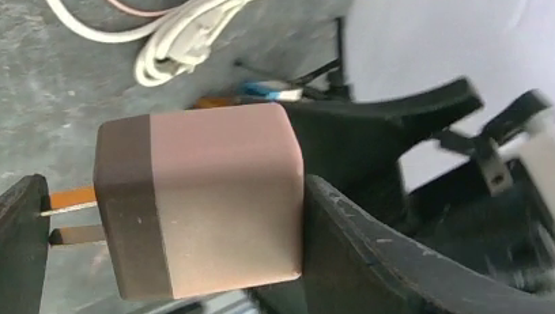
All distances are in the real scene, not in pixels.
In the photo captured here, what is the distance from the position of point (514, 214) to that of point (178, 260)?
153mm

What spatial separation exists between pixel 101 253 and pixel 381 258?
420 millimetres

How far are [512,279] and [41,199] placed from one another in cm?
16.3

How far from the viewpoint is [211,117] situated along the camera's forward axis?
0.134 metres

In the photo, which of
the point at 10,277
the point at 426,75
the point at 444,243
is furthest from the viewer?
the point at 426,75

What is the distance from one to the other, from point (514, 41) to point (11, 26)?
0.528 metres

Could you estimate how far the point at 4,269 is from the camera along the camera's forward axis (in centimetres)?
10.1

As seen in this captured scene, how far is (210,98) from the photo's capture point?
0.525 metres

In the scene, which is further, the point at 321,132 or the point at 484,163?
the point at 321,132

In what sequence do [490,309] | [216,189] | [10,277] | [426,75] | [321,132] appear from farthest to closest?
[426,75]
[321,132]
[216,189]
[10,277]
[490,309]

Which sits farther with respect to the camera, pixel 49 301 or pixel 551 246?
pixel 49 301

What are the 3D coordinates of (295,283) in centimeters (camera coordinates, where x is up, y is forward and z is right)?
(-5.0, 24.0, 0.6)

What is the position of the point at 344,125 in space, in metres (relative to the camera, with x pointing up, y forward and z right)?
(0.016, 0.305, 0.032)

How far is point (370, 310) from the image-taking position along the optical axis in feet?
0.321

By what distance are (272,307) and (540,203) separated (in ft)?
0.370

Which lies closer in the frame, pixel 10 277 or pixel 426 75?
pixel 10 277

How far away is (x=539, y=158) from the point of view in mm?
271

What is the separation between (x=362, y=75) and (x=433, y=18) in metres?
0.106

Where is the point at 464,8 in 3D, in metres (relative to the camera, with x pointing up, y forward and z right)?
(0.166, 0.683, 0.204)

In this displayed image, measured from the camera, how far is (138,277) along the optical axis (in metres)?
0.133

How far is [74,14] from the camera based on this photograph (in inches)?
14.40

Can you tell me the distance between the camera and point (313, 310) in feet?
0.444

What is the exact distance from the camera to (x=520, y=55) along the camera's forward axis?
0.662 m
